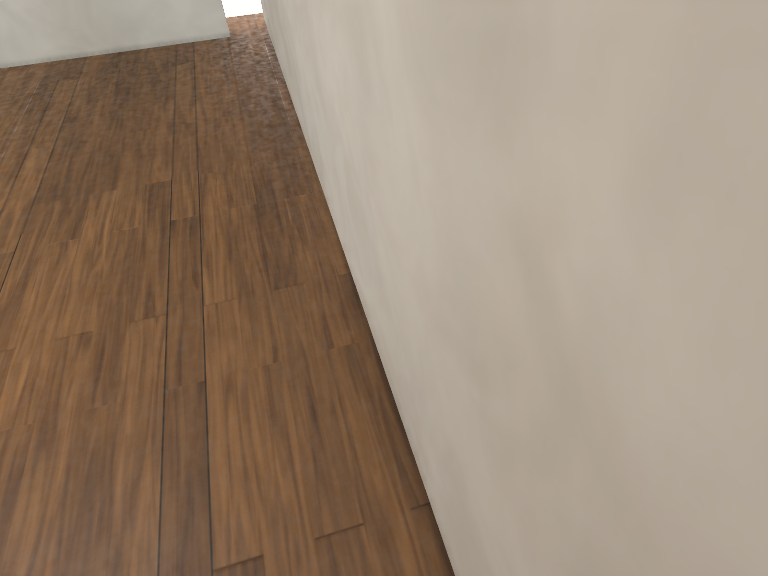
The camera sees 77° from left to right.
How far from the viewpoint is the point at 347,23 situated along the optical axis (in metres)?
1.029

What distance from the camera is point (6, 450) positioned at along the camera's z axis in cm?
157.1

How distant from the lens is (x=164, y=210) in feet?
7.993

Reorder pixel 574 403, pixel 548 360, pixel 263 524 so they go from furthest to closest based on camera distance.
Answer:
pixel 263 524 → pixel 548 360 → pixel 574 403

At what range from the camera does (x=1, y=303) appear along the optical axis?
2030 mm

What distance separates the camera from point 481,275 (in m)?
0.605

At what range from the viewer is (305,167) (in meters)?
2.660

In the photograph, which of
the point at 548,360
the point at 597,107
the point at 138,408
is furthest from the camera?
the point at 138,408

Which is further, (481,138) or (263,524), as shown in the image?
(263,524)

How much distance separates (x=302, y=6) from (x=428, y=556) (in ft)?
5.800

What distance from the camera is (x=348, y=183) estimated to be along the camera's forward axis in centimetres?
155.1

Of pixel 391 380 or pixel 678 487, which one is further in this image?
pixel 391 380

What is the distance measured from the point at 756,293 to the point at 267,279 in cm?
194.8

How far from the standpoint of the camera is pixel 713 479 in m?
0.301

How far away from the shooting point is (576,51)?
336 mm

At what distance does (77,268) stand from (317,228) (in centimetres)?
107.5

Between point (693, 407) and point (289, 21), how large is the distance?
7.811 ft

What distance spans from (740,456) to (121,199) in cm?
278.5

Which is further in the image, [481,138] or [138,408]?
[138,408]

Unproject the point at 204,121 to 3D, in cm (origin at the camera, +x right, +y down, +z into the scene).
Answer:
(-113.3, -105.1, 307.1)

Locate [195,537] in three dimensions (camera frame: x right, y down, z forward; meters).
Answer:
(-0.530, 0.701, 1.367)

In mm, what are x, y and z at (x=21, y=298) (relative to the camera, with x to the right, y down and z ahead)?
(-1525, 44, 2046)

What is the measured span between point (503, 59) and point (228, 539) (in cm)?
140.5
